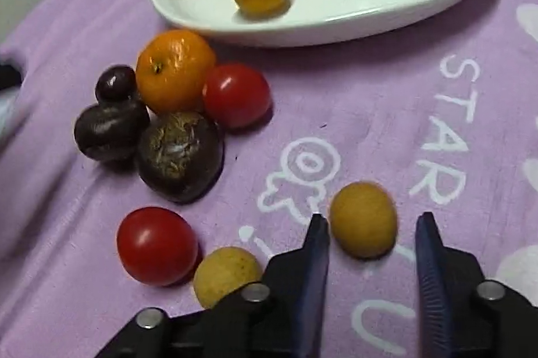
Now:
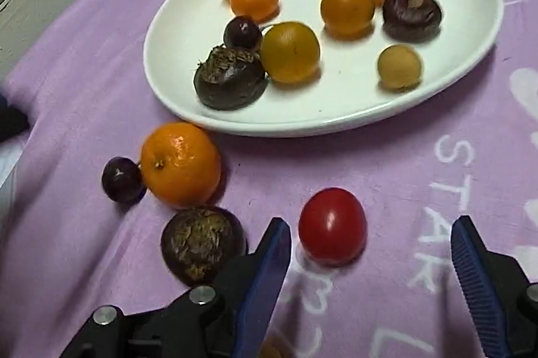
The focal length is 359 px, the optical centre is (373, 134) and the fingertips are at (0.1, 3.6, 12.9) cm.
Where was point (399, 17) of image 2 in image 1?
out of view
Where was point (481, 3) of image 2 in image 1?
out of view
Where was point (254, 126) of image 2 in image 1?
[255, 29]
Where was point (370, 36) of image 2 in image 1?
out of view
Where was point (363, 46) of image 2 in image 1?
out of view
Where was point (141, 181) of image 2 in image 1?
[135, 87]
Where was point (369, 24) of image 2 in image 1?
out of view
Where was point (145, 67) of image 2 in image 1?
out of view
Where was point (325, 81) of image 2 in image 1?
[330, 2]
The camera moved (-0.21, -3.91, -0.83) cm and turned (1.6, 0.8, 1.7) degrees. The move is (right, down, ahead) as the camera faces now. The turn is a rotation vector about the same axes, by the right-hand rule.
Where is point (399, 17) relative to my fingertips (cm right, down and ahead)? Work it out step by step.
Match in image 1: out of view, so can't triangulate
Estimated depth ≈ 22.2 cm
Right of the camera ≈ 1.7 cm
Down from the camera ≈ -7.5 cm
From the fingertips = (right, down, depth) - fingertips = (1.7, -7.5, 22.2) - (0.1, 3.6, 12.9) = (1.6, -11.1, 9.3) cm
Between the fingers? no
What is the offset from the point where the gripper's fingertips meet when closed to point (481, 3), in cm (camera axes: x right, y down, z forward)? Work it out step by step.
Match in image 1: out of view, so can't triangulate
Estimated depth ≈ 22.6 cm
Right of the camera ≈ 7.4 cm
Down from the camera ≈ -8.9 cm
From the fingertips = (right, down, depth) - fingertips = (7.4, -8.9, 22.6) - (0.1, 3.6, 12.9) = (7.3, -12.5, 9.7) cm
Between the fingers? no
